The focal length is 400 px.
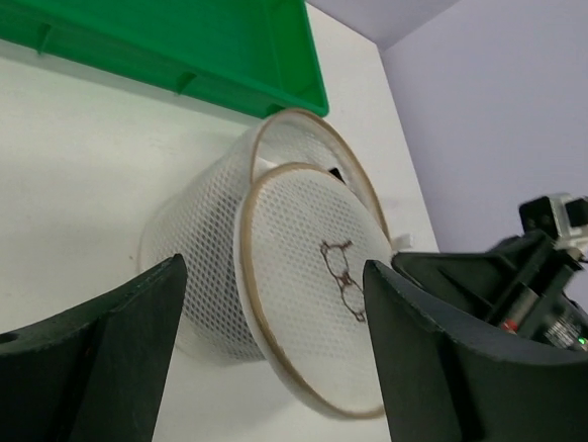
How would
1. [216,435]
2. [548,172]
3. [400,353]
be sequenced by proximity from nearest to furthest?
[400,353], [216,435], [548,172]

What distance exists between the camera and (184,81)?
15.11 inches

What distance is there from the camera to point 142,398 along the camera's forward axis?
4.18 inches

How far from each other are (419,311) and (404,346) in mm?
10

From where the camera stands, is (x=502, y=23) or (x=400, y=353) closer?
(x=400, y=353)

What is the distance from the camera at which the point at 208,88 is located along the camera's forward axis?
0.40m

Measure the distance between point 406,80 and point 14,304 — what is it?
814 millimetres

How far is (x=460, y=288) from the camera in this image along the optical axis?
0.975ft

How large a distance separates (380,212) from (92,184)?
234mm

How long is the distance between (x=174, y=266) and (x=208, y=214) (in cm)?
11.9

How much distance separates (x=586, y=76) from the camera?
2.099 feet

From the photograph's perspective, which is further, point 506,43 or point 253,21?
point 506,43

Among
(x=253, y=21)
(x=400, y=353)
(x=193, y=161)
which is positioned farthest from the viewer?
(x=253, y=21)

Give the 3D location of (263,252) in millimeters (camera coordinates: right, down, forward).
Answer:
(-17, 17, 216)

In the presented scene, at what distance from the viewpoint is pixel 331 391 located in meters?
0.21

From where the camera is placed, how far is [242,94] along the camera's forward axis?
0.42 meters

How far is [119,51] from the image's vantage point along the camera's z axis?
32.3 cm

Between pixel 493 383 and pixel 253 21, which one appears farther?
pixel 253 21

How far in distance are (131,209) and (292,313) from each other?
0.19 meters

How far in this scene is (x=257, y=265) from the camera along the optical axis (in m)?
0.21

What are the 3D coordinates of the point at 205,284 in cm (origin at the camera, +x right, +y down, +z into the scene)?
(-5.7, 4.1, 25.3)

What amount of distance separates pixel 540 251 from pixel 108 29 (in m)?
0.37

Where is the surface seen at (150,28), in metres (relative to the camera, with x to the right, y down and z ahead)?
(-0.150, -0.199, 0.405)
